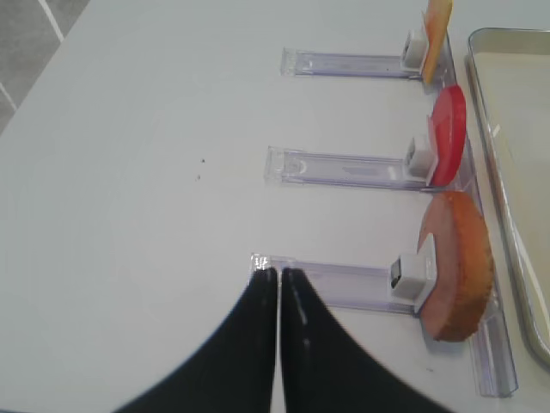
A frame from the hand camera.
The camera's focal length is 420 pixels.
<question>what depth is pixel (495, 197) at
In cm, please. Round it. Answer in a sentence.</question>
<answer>The camera is separated from pixel (495, 197) by 34 centimetres.</answer>
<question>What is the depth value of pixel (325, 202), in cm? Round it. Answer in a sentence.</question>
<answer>Seen from the camera, pixel (325, 202) lies at a depth of 35 centimetres.</answer>
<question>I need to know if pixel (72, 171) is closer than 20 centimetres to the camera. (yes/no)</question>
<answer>No.</answer>
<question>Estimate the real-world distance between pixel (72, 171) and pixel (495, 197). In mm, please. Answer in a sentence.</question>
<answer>distance from pixel (72, 171) to pixel (495, 197) is roughly 362 millimetres</answer>
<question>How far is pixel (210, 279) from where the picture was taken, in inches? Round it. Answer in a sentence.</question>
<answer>Measured from the camera, pixel (210, 279) is 12 inches away.</answer>
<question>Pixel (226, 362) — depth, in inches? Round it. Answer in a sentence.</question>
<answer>Pixel (226, 362) has a depth from the camera of 3 inches.</answer>
